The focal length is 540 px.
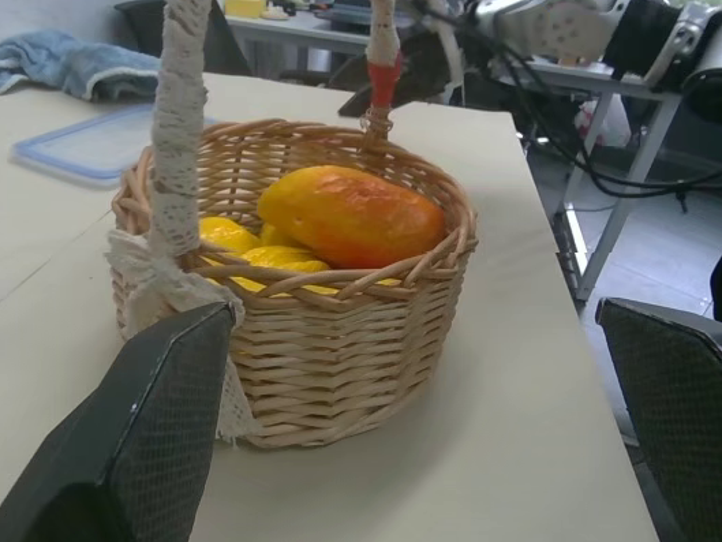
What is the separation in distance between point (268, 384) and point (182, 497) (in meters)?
0.155

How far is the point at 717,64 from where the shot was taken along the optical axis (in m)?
0.385

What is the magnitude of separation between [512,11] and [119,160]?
0.410 metres

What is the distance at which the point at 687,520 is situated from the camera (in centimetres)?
7.4

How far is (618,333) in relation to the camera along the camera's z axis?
9.6 centimetres

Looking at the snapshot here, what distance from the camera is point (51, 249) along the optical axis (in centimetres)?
40.9

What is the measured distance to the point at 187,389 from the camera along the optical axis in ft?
0.251

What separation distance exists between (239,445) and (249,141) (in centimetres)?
19.2

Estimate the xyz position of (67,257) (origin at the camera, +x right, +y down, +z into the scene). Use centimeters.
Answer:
(-22.3, -1.0, 40.2)

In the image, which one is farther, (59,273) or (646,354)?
(59,273)

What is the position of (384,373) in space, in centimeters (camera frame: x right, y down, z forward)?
(1.0, 4.5, 23.5)

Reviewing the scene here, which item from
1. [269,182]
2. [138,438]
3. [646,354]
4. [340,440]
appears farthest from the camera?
[269,182]

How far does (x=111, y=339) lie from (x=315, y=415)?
16.4 centimetres

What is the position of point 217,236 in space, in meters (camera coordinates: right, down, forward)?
(-0.080, -0.019, 0.298)

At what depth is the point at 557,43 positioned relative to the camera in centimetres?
43.5

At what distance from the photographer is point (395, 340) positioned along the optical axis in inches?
9.09

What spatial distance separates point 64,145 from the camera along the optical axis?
1.911ft

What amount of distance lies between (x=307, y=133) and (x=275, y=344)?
0.186 meters

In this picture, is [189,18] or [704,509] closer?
[704,509]

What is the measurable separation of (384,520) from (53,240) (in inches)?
13.33

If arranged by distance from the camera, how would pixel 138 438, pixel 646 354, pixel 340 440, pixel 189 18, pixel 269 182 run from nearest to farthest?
pixel 138 438, pixel 646 354, pixel 189 18, pixel 340 440, pixel 269 182

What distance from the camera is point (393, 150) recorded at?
352 mm

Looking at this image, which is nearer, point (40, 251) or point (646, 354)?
point (646, 354)
